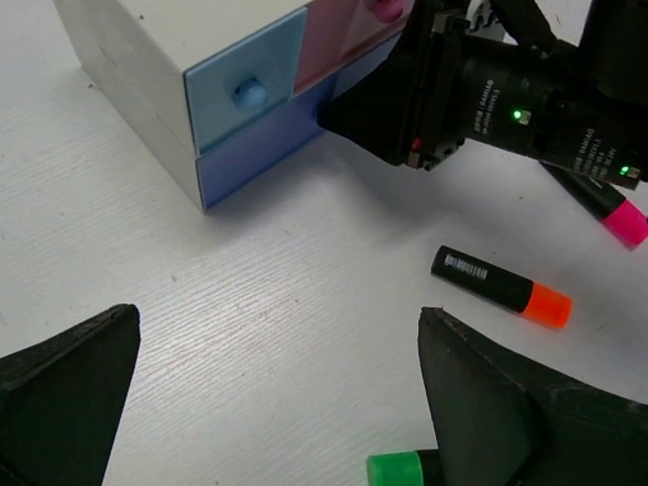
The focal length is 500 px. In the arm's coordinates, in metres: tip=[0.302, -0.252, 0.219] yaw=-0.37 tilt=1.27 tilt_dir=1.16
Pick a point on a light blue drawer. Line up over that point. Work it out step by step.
Light blue drawer: at (240, 84)
Where the gripper would land: (247, 396)
Error right in the image ≈ -0.015 m
Error up in the image ≈ 0.144 m
Image right, in the arm's axes = (cos(yaw), sin(yaw)) = (cos(-0.37), sin(-0.37)) = (0.932, -0.362)
Image up, in the arm's axes = (-sin(yaw), cos(yaw)) = (0.362, 0.932)
Move = error right × image right + error up × image up = -0.015 × (0.932, -0.362) + 0.144 × (0.362, 0.932) = (0.038, 0.140) m
Goal = tip + move = (0.302, -0.252) + (0.038, 0.140) = (0.340, -0.112) m
Length of the move = √(0.038² + 0.140²) = 0.145 m
Lined up to begin with (within 0.02 m)? 0.145 ≥ 0.02, so no
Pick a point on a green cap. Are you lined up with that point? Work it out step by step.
Green cap: at (396, 473)
Where the gripper would land: (247, 396)
Error right in the image ≈ 0.095 m
Error up in the image ≈ -0.048 m
Image right, in the arm's axes = (cos(yaw), sin(yaw)) = (cos(-0.37), sin(-0.37)) = (0.932, -0.362)
Image up, in the arm's axes = (-sin(yaw), cos(yaw)) = (0.362, 0.932)
Move = error right × image right + error up × image up = 0.095 × (0.932, -0.362) + (-0.048) × (0.362, 0.932) = (0.071, -0.079) m
Goal = tip + move = (0.302, -0.252) + (0.071, -0.079) = (0.373, -0.331) m
Length of the move = √(0.071² + (-0.079)²) = 0.106 m
Lined up (within 0.02 m)? 0.106 ≥ 0.02, so no
